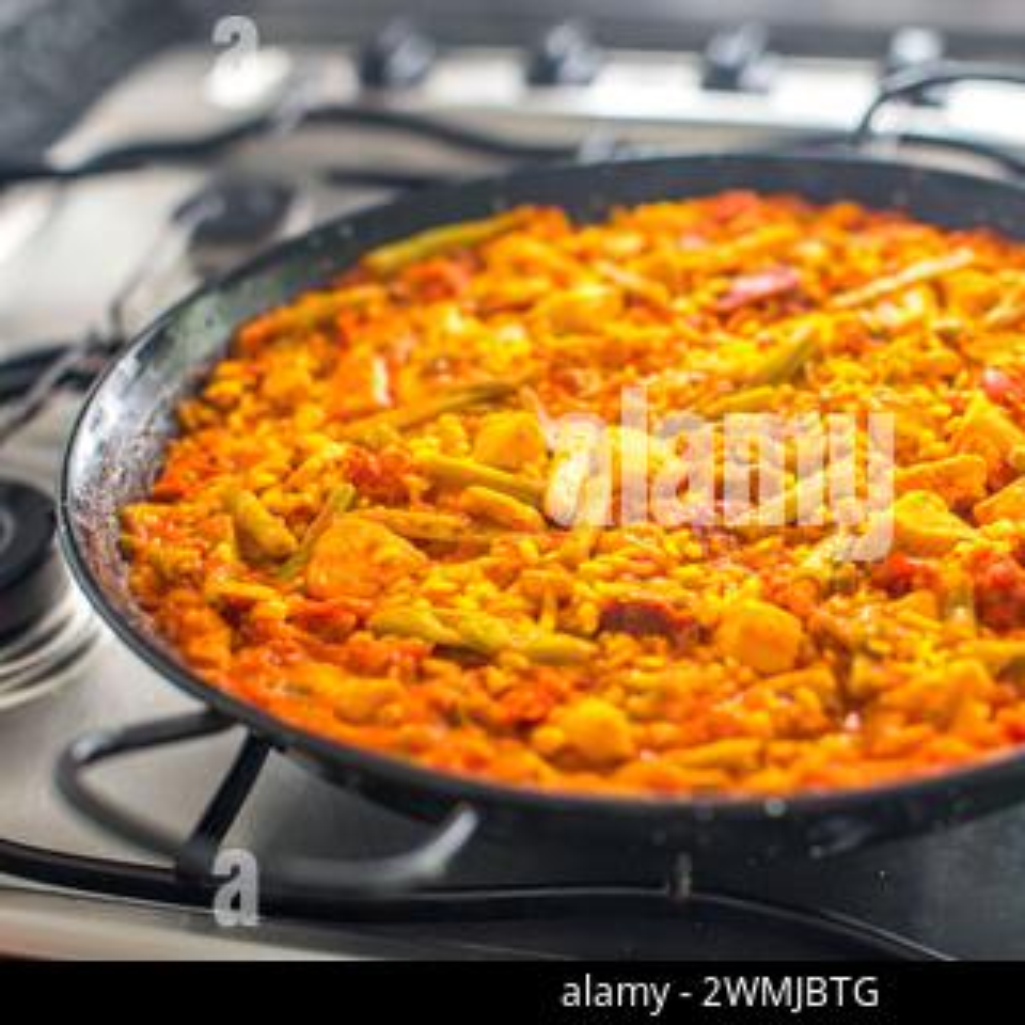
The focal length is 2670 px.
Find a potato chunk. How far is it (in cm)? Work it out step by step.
Location: (360, 562)
Edges: (305, 571), (418, 549)
Size in pixels = sqrt((418 - 305)^2 + (571 - 549)^2) = 115 px
Real size: about 3.5 cm
Distance = focal length * real size / size in pixels = 2670 * 3.5 / 115 = 81.3 cm
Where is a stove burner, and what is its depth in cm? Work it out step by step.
Location: (238, 219)
Edges: (187, 254), (289, 184)
Size in pixels = sqrt((289 - 187)^2 + (254 - 184)^2) = 124 px
Real size: about 5.2 cm
Distance = focal length * real size / size in pixels = 2670 * 5.2 / 124 = 112.0 cm
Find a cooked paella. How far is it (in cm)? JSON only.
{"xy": [709, 501], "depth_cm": 83.3}
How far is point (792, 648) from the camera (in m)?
0.767
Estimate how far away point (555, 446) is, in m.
0.866
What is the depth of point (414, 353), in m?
0.930
